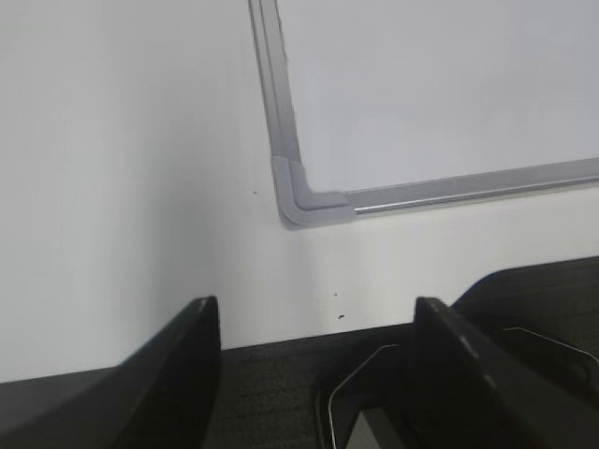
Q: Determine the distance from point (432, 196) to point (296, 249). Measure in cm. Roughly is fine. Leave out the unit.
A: 10
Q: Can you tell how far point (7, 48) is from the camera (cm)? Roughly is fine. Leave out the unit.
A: 33
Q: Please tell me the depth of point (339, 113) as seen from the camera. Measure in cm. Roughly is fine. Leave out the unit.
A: 32
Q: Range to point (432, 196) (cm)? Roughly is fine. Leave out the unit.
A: 31
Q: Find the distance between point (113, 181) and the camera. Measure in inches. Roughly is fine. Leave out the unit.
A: 12
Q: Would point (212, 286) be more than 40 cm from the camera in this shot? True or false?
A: False
